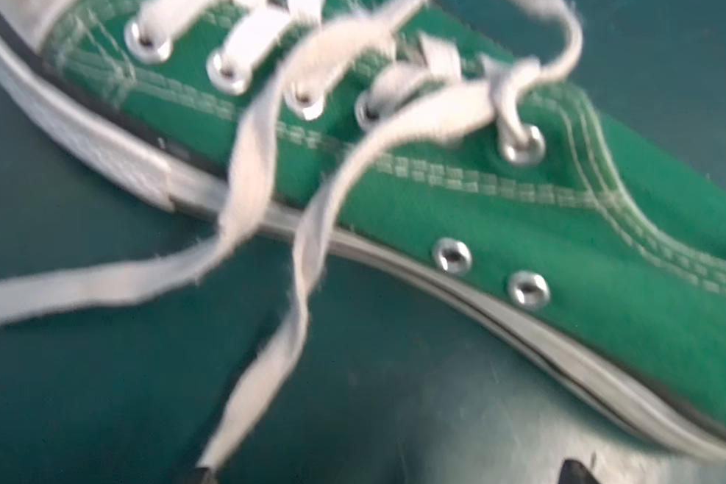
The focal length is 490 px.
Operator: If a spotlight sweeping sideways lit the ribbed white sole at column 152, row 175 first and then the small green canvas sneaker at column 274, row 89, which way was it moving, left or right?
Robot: Right.
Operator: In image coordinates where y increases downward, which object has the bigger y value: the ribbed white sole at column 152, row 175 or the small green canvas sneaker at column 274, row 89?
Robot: The ribbed white sole.
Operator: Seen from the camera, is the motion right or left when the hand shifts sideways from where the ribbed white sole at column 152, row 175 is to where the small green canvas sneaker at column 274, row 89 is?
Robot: Right.
